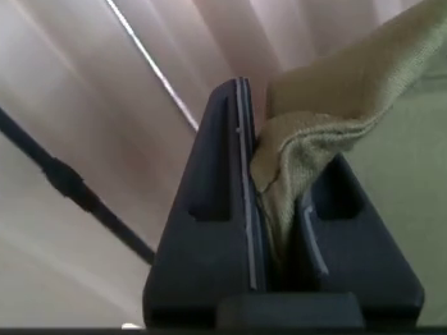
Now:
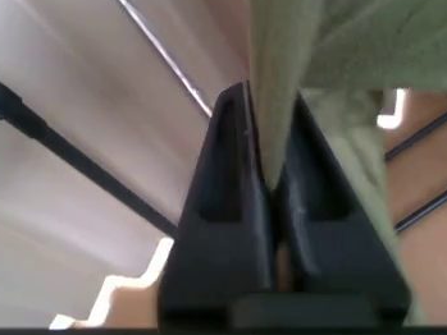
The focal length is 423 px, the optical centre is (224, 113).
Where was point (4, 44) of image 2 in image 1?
[67, 117]
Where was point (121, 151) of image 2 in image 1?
[151, 212]
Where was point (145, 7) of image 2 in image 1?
[189, 96]
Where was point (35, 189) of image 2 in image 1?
[71, 239]
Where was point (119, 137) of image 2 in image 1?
[152, 199]
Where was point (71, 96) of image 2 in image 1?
[115, 162]
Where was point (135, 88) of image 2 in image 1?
[171, 159]
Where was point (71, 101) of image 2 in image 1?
[114, 166]
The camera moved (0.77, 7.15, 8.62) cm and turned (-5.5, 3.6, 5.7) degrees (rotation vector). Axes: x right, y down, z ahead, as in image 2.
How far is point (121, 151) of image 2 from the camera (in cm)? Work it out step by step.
Match in image 1: (151, 212)
Lens distortion: small
Corrected for the turn = (151, 212) rotated by (5.5, -3.6, -5.7) degrees = (133, 179)
Parallax in y = 179 - 151 = 28 px
Pixels from centre = 179 - 113 = 66 px
Depth = (focal length × move down - pixels from centre × move ahead) / parallax = (423 × 7.15 - 66 × 8.62) / 28 = (3024.45 - 568.92) / 28 = 2455.53 / 28 = 87.7 cm
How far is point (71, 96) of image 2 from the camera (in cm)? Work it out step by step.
Match in image 1: (115, 162)
Lens distortion: small
Corrected for the turn = (115, 162) rotated by (5.5, -3.6, -5.7) degrees = (91, 134)
Parallax in y = 134 - 96 = 38 px
Pixels from centre = 134 - 113 = 21 px
Depth = (focal length × move down - pixels from centre × move ahead) / parallax = (423 × 7.15 - 21 × 8.62) / 38 = (3024.45 - 181.02) / 38 = 2843.43 / 38 = 74.8 cm
